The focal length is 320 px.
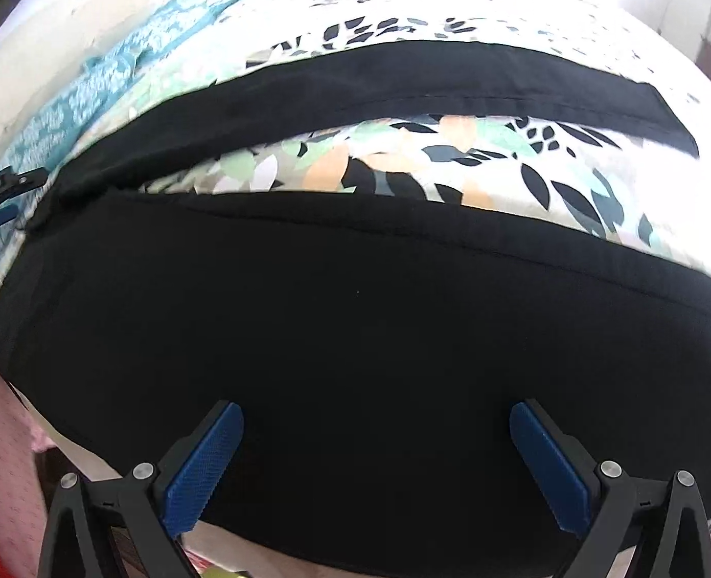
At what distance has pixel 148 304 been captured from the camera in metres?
0.15

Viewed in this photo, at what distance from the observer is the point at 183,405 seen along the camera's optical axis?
120 millimetres

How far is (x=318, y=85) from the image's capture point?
238 millimetres

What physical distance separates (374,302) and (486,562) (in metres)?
0.12

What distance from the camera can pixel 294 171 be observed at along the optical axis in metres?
0.19

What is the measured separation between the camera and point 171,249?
166mm

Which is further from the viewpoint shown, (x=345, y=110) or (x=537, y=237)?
(x=345, y=110)

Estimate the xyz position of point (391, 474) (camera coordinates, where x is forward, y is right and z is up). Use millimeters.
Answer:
(98, 12, -66)

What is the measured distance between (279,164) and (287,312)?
0.391ft

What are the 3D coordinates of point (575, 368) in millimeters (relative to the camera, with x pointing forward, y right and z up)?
(103, 90, -31)

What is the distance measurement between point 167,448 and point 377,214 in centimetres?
14.9

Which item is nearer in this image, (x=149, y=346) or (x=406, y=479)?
(x=406, y=479)

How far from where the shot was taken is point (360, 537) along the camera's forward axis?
8.7cm

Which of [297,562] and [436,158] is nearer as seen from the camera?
[297,562]

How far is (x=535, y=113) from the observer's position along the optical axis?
0.19 meters

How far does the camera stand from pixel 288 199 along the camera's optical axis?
0.16 meters

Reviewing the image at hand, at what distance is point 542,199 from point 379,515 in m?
0.17

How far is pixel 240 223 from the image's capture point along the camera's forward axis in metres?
0.16

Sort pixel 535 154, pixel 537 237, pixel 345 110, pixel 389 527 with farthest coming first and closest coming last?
1. pixel 345 110
2. pixel 535 154
3. pixel 537 237
4. pixel 389 527

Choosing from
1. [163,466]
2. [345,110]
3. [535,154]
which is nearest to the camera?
[163,466]

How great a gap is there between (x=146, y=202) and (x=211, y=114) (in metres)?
0.13

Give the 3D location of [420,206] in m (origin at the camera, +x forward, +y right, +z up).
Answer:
(0.144, 0.030, 0.040)

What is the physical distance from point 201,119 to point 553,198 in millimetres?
317
